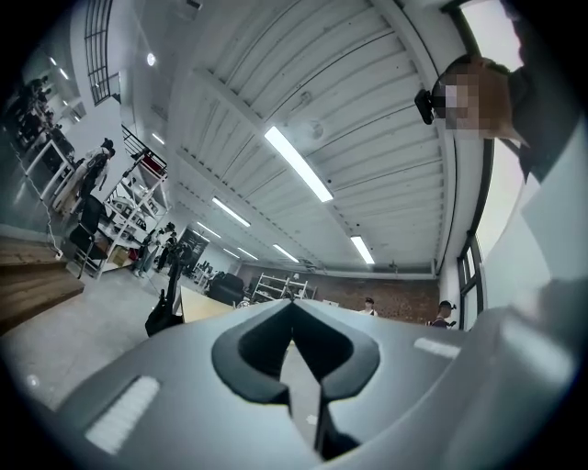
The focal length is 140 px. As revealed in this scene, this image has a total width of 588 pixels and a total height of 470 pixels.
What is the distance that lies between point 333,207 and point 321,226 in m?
0.531

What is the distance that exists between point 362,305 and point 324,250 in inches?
56.01

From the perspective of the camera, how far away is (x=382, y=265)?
2573 mm

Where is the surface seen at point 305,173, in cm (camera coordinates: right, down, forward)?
(12.0, -54.4, 115.3)

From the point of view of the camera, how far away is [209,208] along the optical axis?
3137 mm

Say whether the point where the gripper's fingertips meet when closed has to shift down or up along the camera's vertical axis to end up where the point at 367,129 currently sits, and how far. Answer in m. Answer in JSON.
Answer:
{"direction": "up", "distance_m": 0.888}

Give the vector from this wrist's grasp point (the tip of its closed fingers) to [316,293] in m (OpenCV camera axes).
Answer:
(0.642, 1.480, 3.359)

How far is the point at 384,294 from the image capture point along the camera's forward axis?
7.726ft

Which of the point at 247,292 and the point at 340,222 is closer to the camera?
the point at 340,222

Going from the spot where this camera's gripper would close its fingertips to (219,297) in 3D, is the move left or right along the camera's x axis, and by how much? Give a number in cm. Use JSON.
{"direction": "left", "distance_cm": 67.7}

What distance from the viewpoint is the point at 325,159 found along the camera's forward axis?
123.5cm

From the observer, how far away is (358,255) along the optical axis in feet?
8.503

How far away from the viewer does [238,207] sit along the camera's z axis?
8.642ft

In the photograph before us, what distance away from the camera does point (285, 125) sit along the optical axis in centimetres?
105.9

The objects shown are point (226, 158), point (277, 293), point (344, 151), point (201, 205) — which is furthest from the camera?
point (277, 293)

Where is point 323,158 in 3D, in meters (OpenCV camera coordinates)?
(0.311, -0.747, 1.232)

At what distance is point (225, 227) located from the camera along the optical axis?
362.8 centimetres

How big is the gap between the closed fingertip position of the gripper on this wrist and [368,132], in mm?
1311

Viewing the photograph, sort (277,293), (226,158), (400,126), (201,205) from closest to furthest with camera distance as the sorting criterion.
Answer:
(400,126)
(226,158)
(201,205)
(277,293)

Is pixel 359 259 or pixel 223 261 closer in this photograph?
pixel 359 259

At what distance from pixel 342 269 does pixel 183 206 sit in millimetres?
4656

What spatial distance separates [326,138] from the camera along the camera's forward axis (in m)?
1.054

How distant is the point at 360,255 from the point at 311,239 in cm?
96.9

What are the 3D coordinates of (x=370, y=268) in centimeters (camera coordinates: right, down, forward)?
(165.2, 70.1, 264.6)

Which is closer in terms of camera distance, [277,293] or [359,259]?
[359,259]

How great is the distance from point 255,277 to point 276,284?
695 mm

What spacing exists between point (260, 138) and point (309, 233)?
1.789 m
